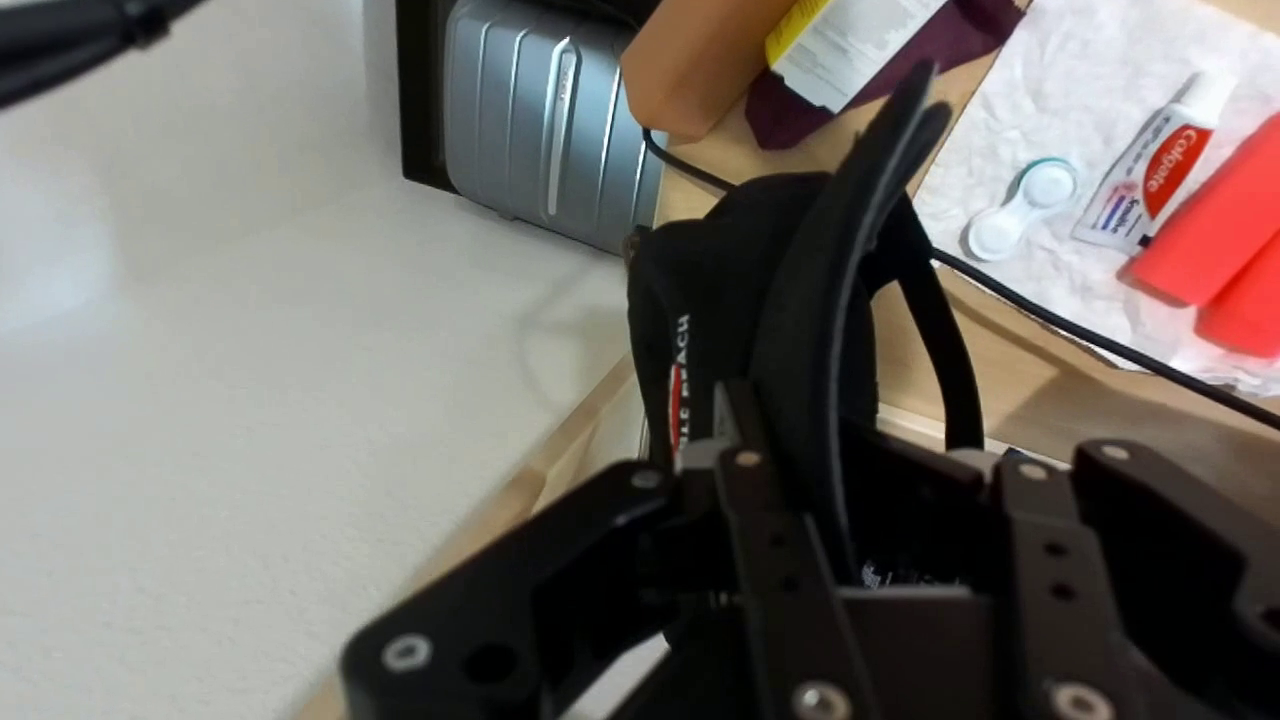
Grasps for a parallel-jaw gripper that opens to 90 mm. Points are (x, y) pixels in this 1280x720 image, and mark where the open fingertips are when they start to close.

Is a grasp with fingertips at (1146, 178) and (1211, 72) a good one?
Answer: No

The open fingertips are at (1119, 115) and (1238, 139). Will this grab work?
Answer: Yes

